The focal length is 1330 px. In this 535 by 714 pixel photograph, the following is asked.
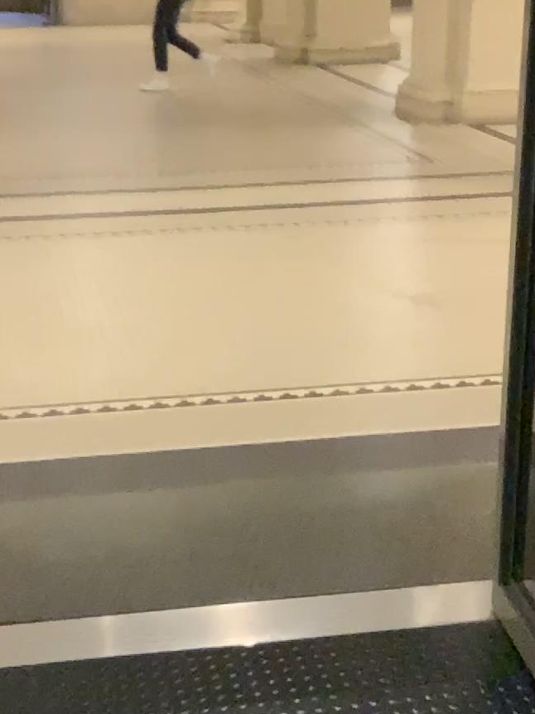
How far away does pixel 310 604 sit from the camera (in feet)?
9.24

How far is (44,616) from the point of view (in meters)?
2.75

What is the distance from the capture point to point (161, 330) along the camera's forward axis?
4.58 metres

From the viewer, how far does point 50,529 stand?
3.16 meters

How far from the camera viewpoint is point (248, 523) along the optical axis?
3.20 m

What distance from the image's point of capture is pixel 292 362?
4293 millimetres

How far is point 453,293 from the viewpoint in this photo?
4954 millimetres
